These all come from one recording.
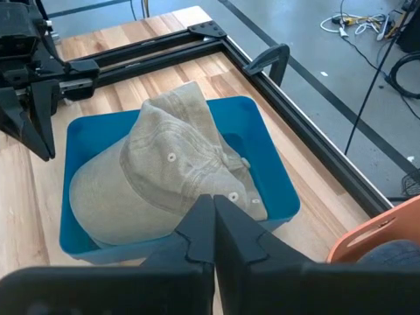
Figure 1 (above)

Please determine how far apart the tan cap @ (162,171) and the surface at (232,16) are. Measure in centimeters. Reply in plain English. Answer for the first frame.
The segment joining the tan cap @ (162,171) and the surface at (232,16) has a length of 230.8 centimetres.
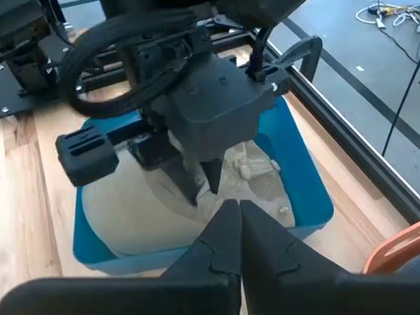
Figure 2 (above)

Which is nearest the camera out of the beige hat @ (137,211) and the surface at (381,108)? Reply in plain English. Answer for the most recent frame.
Between the beige hat @ (137,211) and the surface at (381,108), the one closer to the camera is the beige hat @ (137,211).
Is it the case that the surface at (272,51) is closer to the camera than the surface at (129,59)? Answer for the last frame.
Nope.
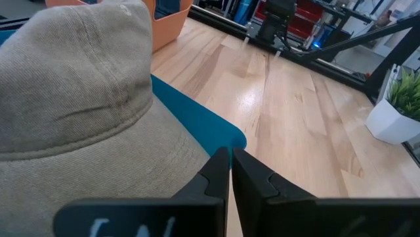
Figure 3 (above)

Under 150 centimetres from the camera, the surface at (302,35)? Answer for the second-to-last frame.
Nope.
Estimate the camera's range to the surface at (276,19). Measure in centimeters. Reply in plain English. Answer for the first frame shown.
In camera coordinates, the surface at (276,19) has a depth of 225.8 centimetres.
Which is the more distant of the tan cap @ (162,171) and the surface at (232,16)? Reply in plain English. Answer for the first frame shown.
Between the tan cap @ (162,171) and the surface at (232,16), the one lying at greater depth is the surface at (232,16).
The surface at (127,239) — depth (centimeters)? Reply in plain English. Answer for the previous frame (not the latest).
The surface at (127,239) is at a depth of 30.3 centimetres.
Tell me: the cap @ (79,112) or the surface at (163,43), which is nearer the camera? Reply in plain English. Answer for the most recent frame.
Out of the cap @ (79,112) and the surface at (163,43), closest to the camera is the cap @ (79,112).
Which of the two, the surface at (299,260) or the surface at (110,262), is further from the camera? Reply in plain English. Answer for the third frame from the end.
Between the surface at (299,260) and the surface at (110,262), the object deeper in the scene is the surface at (110,262).
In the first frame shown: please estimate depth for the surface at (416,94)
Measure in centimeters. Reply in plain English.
The camera sees the surface at (416,94) at a depth of 177.8 centimetres.
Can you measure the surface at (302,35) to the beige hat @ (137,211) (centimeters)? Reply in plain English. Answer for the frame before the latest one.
In the real scene, the surface at (302,35) and the beige hat @ (137,211) are separated by 203.5 centimetres, point to point.
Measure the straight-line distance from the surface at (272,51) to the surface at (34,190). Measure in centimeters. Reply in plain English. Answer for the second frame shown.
The direct distance between the surface at (272,51) and the surface at (34,190) works out to 42.2 centimetres.
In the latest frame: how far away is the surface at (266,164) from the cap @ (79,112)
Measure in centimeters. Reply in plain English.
In the real scene, the cap @ (79,112) and the surface at (266,164) are separated by 23.2 centimetres, point to point.
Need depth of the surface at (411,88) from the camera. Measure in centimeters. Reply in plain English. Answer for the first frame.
The camera is separated from the surface at (411,88) by 182.0 centimetres.
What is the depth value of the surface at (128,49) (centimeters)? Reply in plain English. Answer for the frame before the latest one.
Looking through the camera, the surface at (128,49) is about 18.8 centimetres away.
